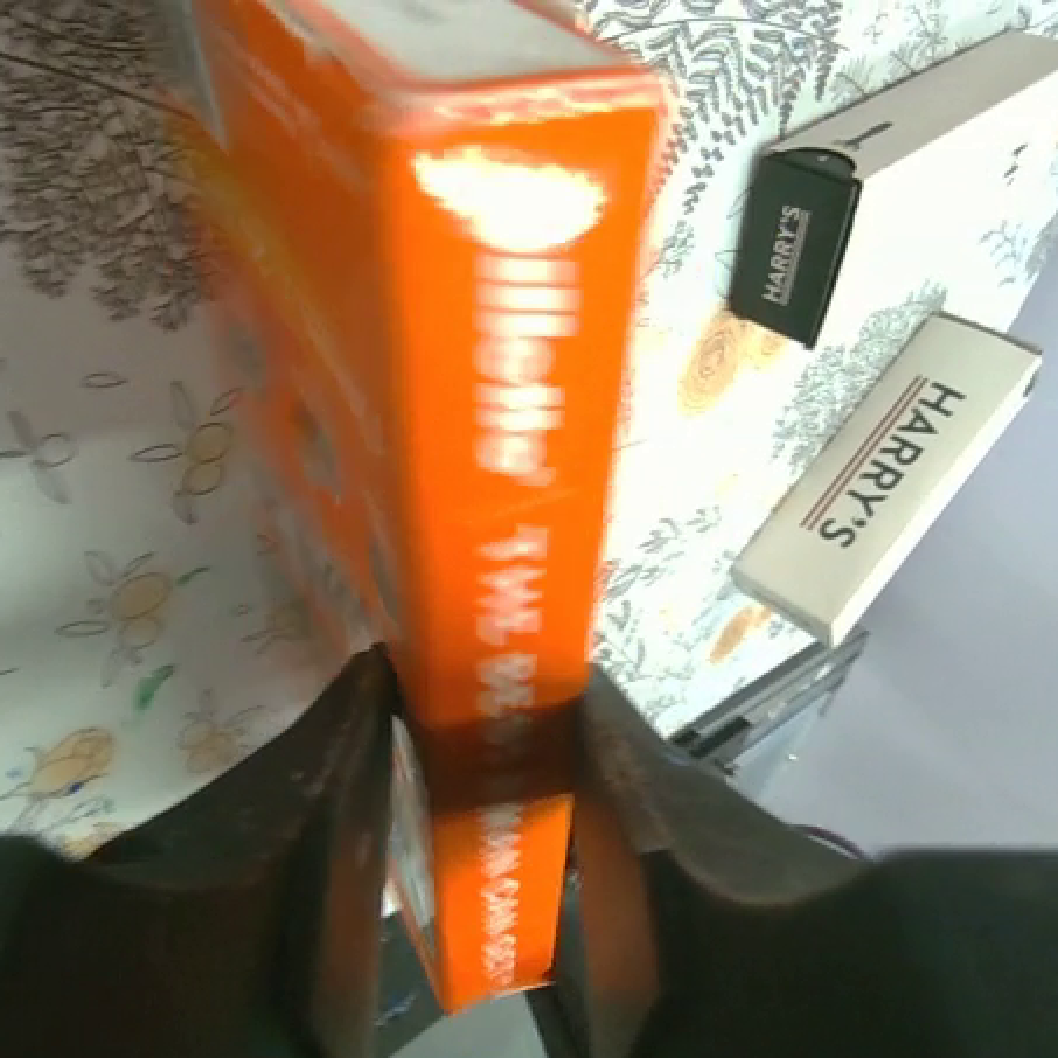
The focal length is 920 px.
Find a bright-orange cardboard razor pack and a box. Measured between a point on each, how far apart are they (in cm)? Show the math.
Bright-orange cardboard razor pack: pixel (423, 173), depth ≈ 7.0 cm
Box: pixel (900, 456), depth ≈ 43.1 cm
Gap in the image plane ≈ 20.0 cm
Depth gap = 43.1 - 7.0 = 36.1 cm
Distance = √(gap in the image plane² + depth gap²) = √(20.0² + 36.1²) = 41.3 cm
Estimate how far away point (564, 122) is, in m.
0.07
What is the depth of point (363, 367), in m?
0.09
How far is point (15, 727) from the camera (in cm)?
18.8
